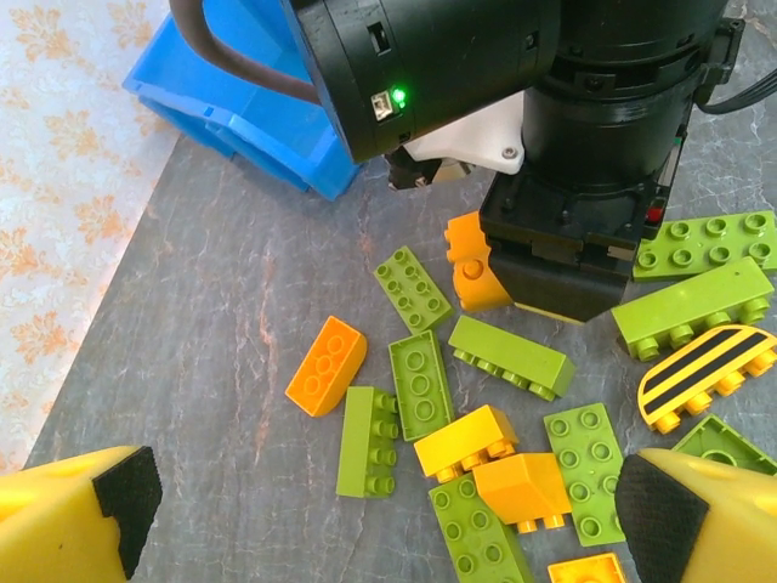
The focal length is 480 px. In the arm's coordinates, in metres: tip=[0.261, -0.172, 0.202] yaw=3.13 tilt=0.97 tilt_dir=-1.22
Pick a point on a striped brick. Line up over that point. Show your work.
Striped brick: at (705, 377)
Going straight down, the gripper lands at: (559, 492)
Offset right in the picture ≈ 0.071 m
Offset up in the picture ≈ 0.045 m
Picture right, in the arm's axes = (cos(yaw), sin(yaw)) = (cos(3.13), sin(3.13)) = (-1.000, 0.012)
Picture up, in the arm's axes = (-sin(yaw), cos(yaw)) = (-0.012, -1.000)
Move = offset right · picture right + offset up · picture up = 0.071 · (-1.000, 0.012) + 0.045 · (-0.012, -1.000) = (-0.072, -0.044) m
Target = tip + move = (0.261, -0.172) + (-0.072, -0.044) = (0.189, -0.216) m
Distance to move = √((-0.072)² + (-0.044)²) = 0.084 m
Already lined up (within 0.02 m)? 0.084 ≥ 0.02, so no
